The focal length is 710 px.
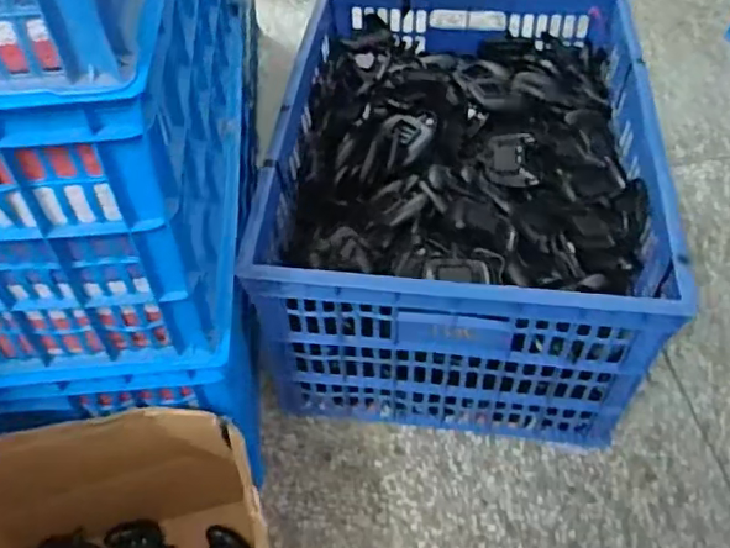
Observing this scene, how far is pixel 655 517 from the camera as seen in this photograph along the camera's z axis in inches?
48.28

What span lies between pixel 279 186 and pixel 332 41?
0.521m

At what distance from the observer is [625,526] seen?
1216 mm

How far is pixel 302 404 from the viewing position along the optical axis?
4.292 feet

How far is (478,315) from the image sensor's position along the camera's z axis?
1061 mm

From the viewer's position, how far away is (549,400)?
48.61 inches

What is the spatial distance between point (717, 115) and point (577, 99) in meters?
0.728

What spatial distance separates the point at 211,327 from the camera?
0.897m

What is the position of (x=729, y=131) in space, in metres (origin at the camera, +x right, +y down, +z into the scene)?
(0.915, -0.361, 1.817)

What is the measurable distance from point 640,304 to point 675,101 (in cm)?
111.1

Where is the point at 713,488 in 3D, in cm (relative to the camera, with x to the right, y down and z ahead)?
(60.7, 37.3, 128.1)

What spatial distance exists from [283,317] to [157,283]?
31.1cm

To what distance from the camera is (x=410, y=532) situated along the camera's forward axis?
1212 mm

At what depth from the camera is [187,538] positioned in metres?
1.171

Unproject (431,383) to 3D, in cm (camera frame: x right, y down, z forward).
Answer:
(11.2, 18.4, 121.8)

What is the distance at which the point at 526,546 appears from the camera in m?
1.201

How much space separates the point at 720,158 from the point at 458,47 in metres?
0.714

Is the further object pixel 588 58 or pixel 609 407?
pixel 588 58

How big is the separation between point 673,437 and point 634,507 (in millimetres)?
163

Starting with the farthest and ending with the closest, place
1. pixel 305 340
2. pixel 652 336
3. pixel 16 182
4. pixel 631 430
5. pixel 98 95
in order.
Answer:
pixel 631 430 > pixel 305 340 > pixel 652 336 > pixel 16 182 > pixel 98 95

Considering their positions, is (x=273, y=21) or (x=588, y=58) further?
(x=273, y=21)

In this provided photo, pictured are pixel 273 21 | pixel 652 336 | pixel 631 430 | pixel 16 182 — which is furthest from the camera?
pixel 273 21
